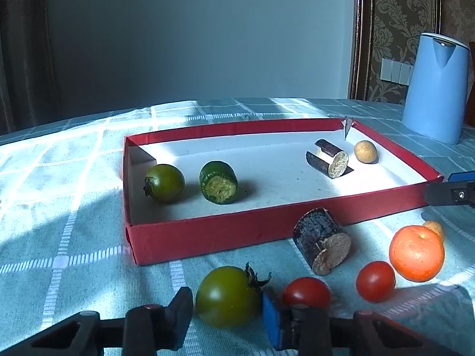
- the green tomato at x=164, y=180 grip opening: 3.5 cm
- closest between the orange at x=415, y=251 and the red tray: the orange
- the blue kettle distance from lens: 45.9 cm
